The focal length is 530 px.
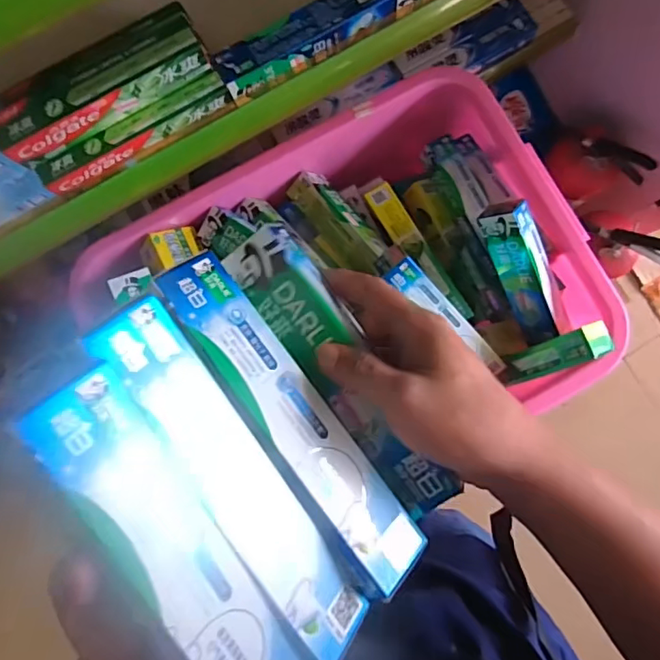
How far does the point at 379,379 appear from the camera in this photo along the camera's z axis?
278mm

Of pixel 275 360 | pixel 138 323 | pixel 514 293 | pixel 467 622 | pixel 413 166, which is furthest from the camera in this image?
pixel 413 166

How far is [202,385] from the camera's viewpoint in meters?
0.26

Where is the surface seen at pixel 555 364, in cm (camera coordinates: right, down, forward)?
(24.2, 3.6, 57.2)

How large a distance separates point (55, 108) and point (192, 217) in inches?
7.61

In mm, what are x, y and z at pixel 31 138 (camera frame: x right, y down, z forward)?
(-273, -176, 483)

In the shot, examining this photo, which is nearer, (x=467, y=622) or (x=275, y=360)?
(x=275, y=360)

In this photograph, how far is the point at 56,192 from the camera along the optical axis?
0.54 metres

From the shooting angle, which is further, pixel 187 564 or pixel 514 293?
pixel 514 293

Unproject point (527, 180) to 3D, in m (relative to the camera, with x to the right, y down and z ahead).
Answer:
(0.231, -0.174, 0.599)

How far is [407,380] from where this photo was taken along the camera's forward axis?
0.27m

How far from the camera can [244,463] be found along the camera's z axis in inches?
10.43

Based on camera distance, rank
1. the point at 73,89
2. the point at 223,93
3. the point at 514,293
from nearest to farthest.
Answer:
the point at 73,89 → the point at 223,93 → the point at 514,293

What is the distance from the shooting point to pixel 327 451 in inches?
11.55

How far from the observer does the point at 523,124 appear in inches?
44.65

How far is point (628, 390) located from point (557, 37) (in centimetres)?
91.6

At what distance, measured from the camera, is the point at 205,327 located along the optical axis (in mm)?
283

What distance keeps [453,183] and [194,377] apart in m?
0.47

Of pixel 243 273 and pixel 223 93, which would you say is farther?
pixel 223 93

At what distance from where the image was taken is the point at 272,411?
286 mm

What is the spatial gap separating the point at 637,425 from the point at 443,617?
3.870ft

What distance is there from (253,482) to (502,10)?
0.84 meters
